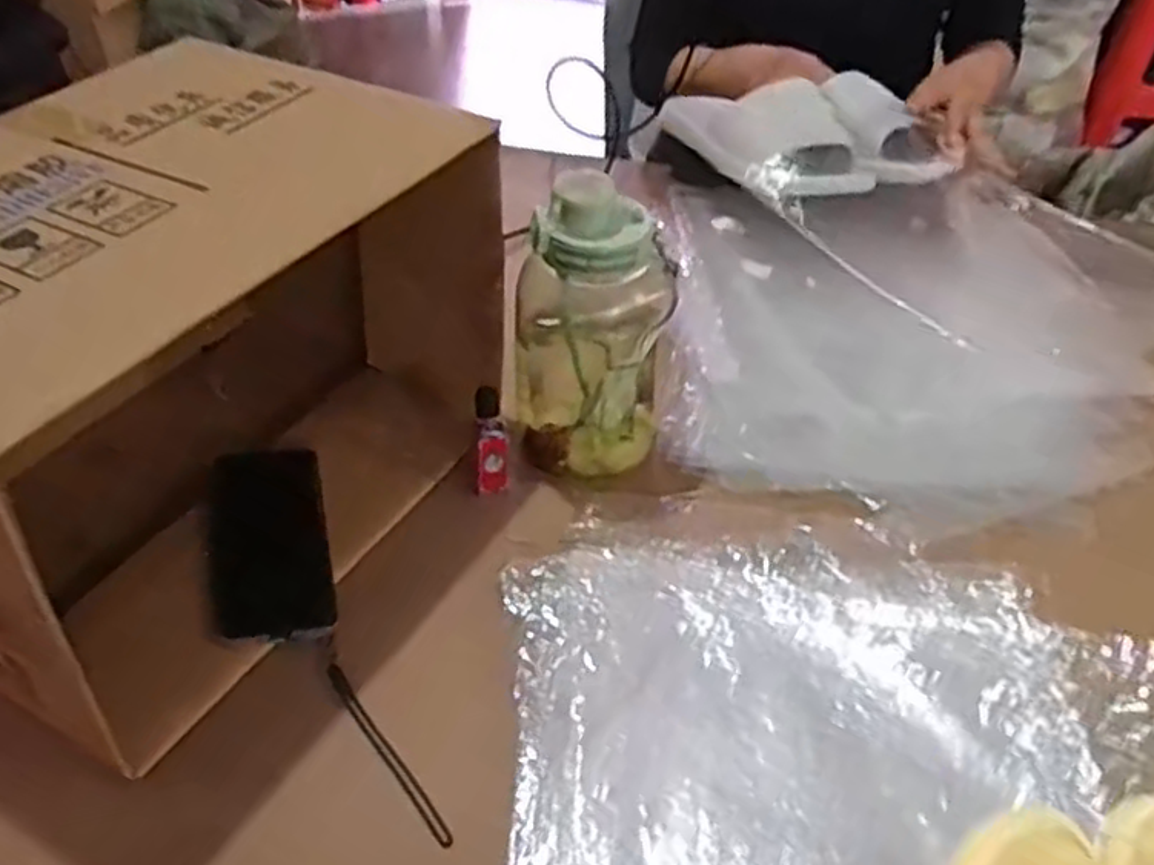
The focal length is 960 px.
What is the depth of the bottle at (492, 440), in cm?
70.4
